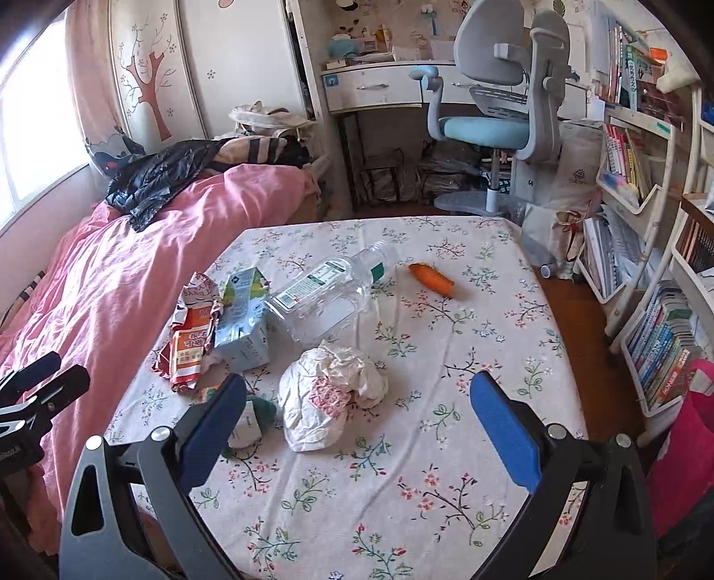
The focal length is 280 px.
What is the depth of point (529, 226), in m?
0.869
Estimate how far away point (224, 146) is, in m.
0.707
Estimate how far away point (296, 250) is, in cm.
42.9
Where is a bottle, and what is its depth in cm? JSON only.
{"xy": [321, 300], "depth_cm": 25.6}
